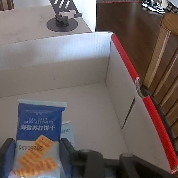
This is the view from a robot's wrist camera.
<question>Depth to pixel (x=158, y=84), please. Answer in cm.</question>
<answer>74.4</answer>
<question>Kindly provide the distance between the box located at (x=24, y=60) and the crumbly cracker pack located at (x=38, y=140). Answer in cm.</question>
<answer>17.1</answer>
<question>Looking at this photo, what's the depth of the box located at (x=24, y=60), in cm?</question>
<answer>27.8</answer>
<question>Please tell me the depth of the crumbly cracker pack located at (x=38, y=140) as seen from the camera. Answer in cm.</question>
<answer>14.3</answer>
